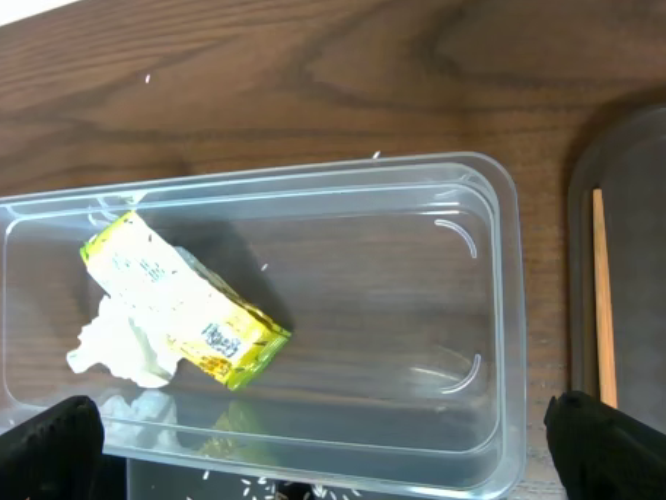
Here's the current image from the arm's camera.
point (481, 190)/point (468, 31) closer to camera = point (481, 190)
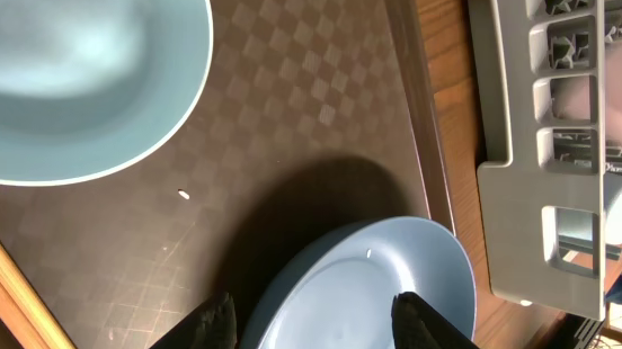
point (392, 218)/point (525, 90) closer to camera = point (392, 218)
